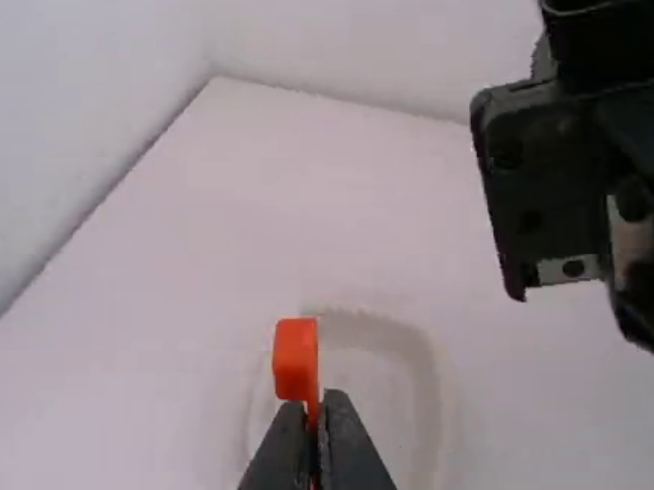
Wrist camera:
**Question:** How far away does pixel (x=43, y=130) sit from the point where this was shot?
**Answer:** 56.0 cm.

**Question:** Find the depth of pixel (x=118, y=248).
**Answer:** 62.1 cm.

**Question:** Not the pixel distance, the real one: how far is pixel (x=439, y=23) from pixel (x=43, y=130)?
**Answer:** 58.6 cm.

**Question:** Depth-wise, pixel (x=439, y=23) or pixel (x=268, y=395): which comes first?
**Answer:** Pixel (x=268, y=395).

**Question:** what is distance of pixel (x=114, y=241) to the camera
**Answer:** 62.9 cm.

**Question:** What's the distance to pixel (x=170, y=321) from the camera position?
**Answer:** 55.0 cm.

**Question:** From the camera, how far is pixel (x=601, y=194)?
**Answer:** 14.1 cm.

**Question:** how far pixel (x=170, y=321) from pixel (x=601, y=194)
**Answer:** 46.8 cm.

